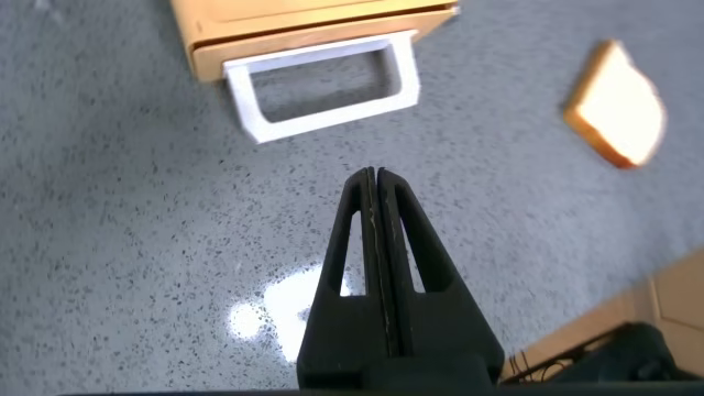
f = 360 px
Which is further off, the spot at pixel 152,212 or the spot at pixel 639,153? Use a full sentence.

Comparing how far the spot at pixel 152,212 and the spot at pixel 639,153 are from the camera, the farther is the spot at pixel 639,153.

Which is further off, the spot at pixel 386,312 or the spot at pixel 398,40? Use a full sentence.

Comparing how far the spot at pixel 386,312 and the spot at pixel 398,40 are from the camera, the farther is the spot at pixel 398,40.

Which is further off, the handle seen at 325,89 or the spot at pixel 395,198? Use a full sentence.

Comparing how far the handle seen at 325,89 and the spot at pixel 395,198 are from the camera, the farther is the handle seen at 325,89.

Which is further off, the spot at pixel 649,257 or the spot at pixel 369,216? Use a full sentence.

Comparing how far the spot at pixel 649,257 and the spot at pixel 369,216 are from the camera, the farther is the spot at pixel 649,257.

Kindly provide the distance between the spot at pixel 395,198 and the handle seen at 325,89. A rough figure will do. Use a full sentence.

Measured in 3D, the distance from the spot at pixel 395,198 to the handle seen at 325,89 is 0.23 metres.

